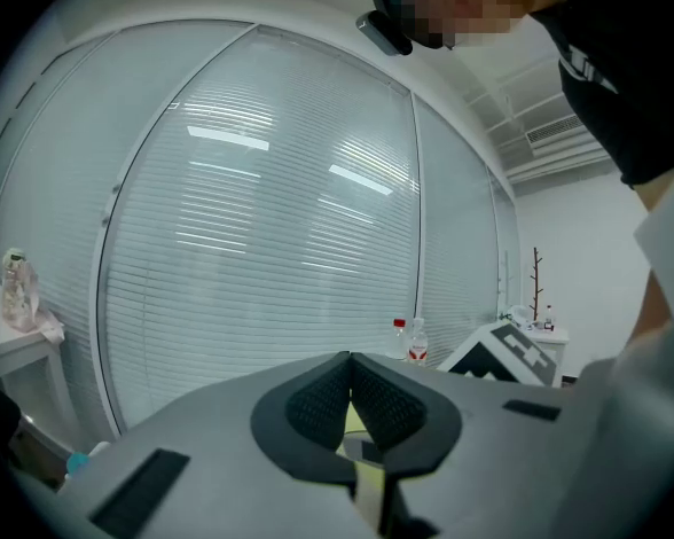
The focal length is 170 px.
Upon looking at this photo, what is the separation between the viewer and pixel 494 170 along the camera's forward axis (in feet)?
4.63

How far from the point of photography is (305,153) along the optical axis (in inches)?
21.38

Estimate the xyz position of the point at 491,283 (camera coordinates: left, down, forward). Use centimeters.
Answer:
(-122.4, 11.9, 108.2)

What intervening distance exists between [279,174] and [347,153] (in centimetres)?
29.8

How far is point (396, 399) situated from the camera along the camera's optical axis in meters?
0.06

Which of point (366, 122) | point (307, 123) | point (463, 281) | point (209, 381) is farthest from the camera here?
point (463, 281)

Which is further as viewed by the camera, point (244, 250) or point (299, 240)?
point (299, 240)

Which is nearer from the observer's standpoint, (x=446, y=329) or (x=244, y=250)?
(x=244, y=250)

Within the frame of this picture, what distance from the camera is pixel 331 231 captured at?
0.57 m

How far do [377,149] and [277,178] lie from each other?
1.567 ft

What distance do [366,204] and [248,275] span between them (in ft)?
1.58

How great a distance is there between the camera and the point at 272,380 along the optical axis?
67mm

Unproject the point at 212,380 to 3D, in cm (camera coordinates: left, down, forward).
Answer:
(36.9, 32.3, 40.3)

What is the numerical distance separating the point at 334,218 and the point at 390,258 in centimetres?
27.4

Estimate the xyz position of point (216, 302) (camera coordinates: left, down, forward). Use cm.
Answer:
(33.6, 9.1, 42.9)

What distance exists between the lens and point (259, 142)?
1.572ft

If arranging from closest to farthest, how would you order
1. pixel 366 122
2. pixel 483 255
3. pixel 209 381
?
pixel 209 381
pixel 366 122
pixel 483 255

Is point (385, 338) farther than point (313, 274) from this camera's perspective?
Yes

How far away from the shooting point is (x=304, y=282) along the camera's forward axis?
0.53 m

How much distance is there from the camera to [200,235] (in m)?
0.41

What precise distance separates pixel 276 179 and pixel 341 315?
496 mm

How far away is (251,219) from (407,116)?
3.540 ft

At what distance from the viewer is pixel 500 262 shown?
120.3cm
